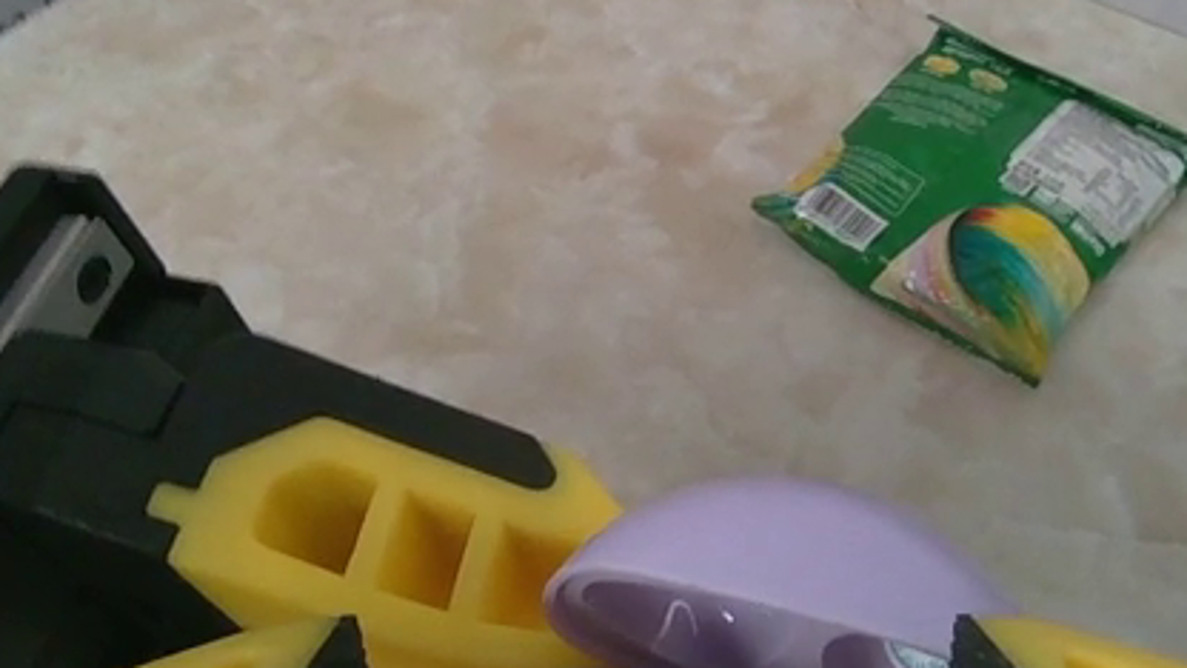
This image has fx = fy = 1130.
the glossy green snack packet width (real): 0.124 m
